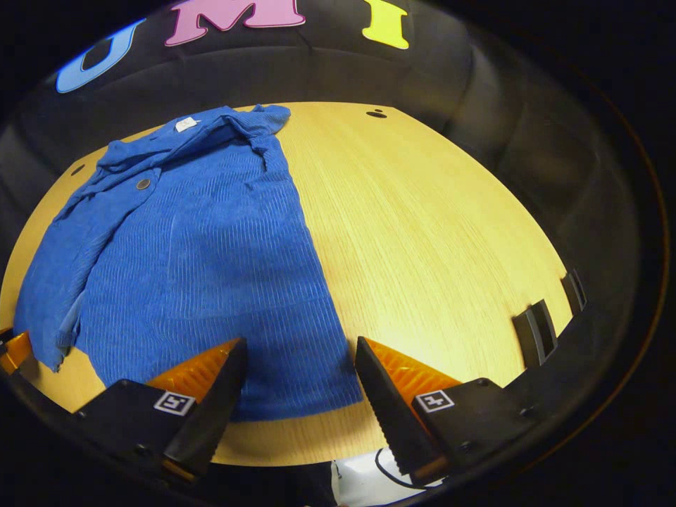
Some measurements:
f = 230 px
Find the distance between point [315, 89] and point [395, 146]. Report lengths in centimeters. A rough figure will do.
38 cm
What's the distance between point [232, 275] and point [324, 313] in centimeters? A rough figure will do.
8 cm
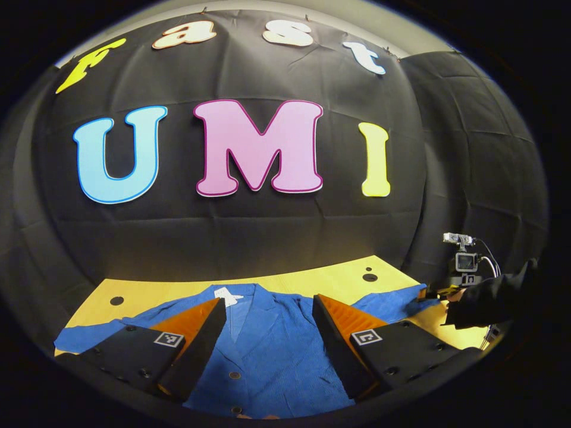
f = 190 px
Find the distance between point [362, 194] and point [222, 107]. Report lengths in centimeters. A rough figure will do.
55 cm
What's the distance between point [184, 134] and point [124, 285] in centimeters? A rough figure will do.
65 cm
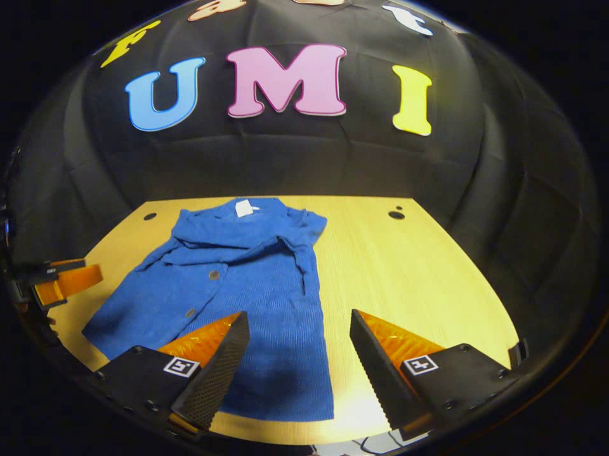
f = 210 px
Find the distance between point [413, 270] and point [238, 203]. Report lengths in centimeters. A rough figure will do.
55 cm
What's the distance between point [448, 266] and point [343, 97] in centimeters? A rough figure will do.
59 cm
